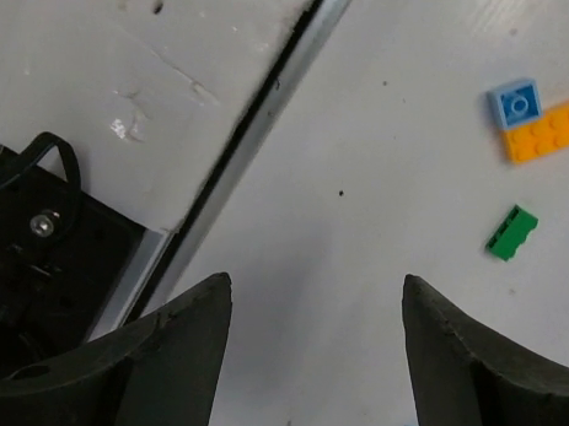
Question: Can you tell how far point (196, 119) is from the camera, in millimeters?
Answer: 203 millimeters

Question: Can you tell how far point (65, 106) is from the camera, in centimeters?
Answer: 20.7 centimeters

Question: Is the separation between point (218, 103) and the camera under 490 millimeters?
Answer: yes

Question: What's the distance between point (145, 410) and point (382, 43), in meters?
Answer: 0.160 meters

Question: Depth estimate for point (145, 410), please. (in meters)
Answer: 0.086 meters

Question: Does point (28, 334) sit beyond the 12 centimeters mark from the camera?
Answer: yes

